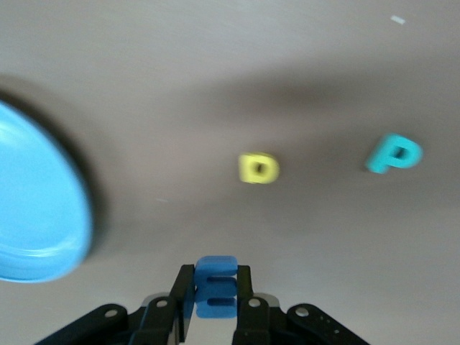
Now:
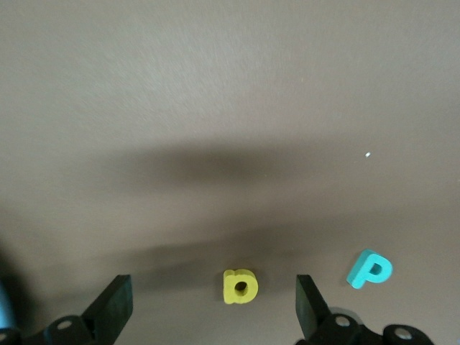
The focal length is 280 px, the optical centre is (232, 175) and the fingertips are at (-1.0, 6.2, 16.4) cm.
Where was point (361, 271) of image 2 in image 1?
[383, 155]
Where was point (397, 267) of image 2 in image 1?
[428, 152]
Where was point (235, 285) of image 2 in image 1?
[254, 165]
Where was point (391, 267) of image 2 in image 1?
[421, 151]
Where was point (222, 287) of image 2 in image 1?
[240, 166]
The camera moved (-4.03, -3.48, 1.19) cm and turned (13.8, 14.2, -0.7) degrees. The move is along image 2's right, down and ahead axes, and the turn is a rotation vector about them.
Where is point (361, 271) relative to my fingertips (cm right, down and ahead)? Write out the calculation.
In image 1: (383, 155)
Lens distortion: small
With the camera's turn undone = (383, 155) rotated by (-13.8, -14.2, 0.7) degrees = (303, 223)
Shift in x = 303 - 361 = -58 px
Pixels from centre = 303 - 232 = 71 px
Depth = (focal length × move right - pixels from centre × move ahead) / shift = (280 × (-4.03) - 71 × 1.19) / (-58) = (-1128.4 - 84.49) / (-58) = -1212.89 / (-58) = 20.9 cm
Right of the camera ≈ 9.8 cm
Down from the camera ≈ 7.2 cm
From the fingertips = (right, down, depth) - fingertips = (9.8, 7.2, 20.9) - (-1.0, 6.2, 16.4) = (10.8, 1.0, 4.5) cm
Between the fingers? no
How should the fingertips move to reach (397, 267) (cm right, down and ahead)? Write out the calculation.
In image 1: (428, 152)
Lens distortion: small
With the camera's turn undone = (428, 152) rotated by (-13.8, -14.2, 0.7) degrees = (339, 221)
Shift in x = 339 - 397 = -58 px
Pixels from centre = 339 - 232 = 107 px
Depth = (focal length × move right - pixels from centre × move ahead) / shift = (280 × (-4.03) - 107 × 1.19) / (-58) = (-1128.4 - 127.33) / (-58) = -1255.73 / (-58) = 21.7 cm
Right of the camera ≈ 13.0 cm
Down from the camera ≈ 7.2 cm
From the fingertips = (right, down, depth) - fingertips = (13.0, 7.2, 21.7) - (-1.0, 6.2, 16.4) = (14.0, 1.0, 5.3) cm
Between the fingers? no
